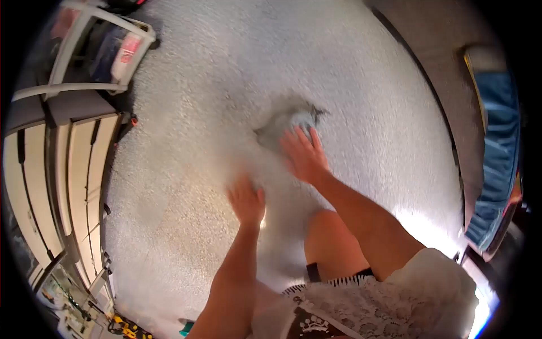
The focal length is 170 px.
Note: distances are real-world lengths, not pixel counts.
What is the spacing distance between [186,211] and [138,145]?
29.9 cm

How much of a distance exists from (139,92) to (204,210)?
475 millimetres

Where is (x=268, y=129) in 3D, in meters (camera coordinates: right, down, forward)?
(0.000, -0.107, 0.476)

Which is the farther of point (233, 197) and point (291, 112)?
point (233, 197)

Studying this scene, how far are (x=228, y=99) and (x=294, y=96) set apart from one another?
7.39 inches

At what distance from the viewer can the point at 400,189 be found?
0.577 m

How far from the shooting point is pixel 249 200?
50.6cm

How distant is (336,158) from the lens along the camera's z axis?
518 millimetres

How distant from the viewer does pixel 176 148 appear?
49.7 cm

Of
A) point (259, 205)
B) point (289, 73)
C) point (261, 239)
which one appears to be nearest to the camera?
point (289, 73)

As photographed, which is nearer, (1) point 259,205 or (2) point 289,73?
(2) point 289,73

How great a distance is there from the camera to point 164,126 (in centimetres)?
47.4

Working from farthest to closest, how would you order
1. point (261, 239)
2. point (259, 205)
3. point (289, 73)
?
1. point (261, 239)
2. point (259, 205)
3. point (289, 73)

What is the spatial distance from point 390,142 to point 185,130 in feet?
2.289

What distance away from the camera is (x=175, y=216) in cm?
57.3

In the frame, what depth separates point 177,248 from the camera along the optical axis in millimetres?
618

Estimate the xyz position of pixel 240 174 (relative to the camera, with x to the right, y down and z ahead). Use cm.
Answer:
(-8.3, 2.1, 52.1)

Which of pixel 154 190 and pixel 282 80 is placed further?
pixel 154 190

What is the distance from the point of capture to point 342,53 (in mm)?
421

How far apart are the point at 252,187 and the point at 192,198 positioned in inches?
8.56

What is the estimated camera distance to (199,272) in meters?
0.669

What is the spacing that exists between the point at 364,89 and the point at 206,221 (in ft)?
2.306

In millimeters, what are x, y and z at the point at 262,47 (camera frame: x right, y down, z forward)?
(-15, -349, 419)
